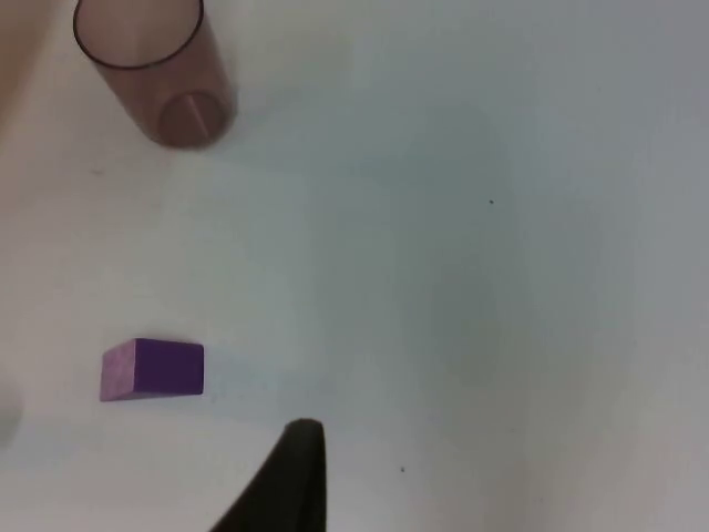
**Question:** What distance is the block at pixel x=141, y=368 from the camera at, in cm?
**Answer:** It's about 36.6 centimeters away.

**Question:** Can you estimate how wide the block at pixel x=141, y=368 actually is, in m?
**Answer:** roughly 0.031 meters

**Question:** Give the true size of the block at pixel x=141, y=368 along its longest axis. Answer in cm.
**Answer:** About 5.7 centimeters, I think.

